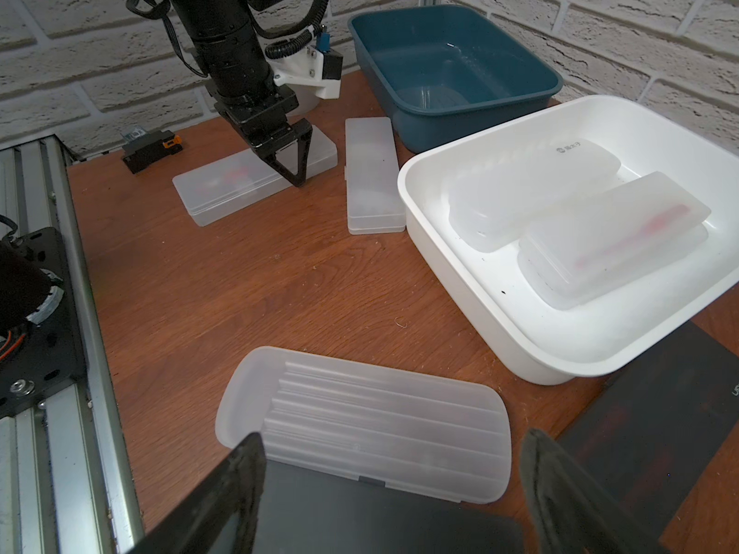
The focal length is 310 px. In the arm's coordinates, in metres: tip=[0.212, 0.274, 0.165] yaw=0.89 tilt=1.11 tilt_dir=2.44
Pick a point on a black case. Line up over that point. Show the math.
Black case: pixel (375, 508)
Spot straight below the gripper: (388, 489)
Gap right in the picture ≈ -0.008 m
Gap up in the picture ≈ -0.011 m
Picture right, in the arm's axes = (cos(yaw), sin(yaw)) = (cos(0.89), sin(0.89)) = (0.629, 0.777)
Picture up, in the arm's axes = (-sin(yaw), cos(yaw)) = (-0.777, 0.629)
Move = gap right × picture right + gap up × picture up = -0.008 × (0.629, 0.777) + (-0.011) × (-0.777, 0.629) = (0.004, -0.013) m
New position = tip + move = (0.212, 0.274) + (0.004, -0.013) = (0.216, 0.261) m
Length of the move = √(0.004² + (-0.013)²) = 0.014 m
Lined up before the move (within 0.02 m)? 0.014 < 0.02, so yes
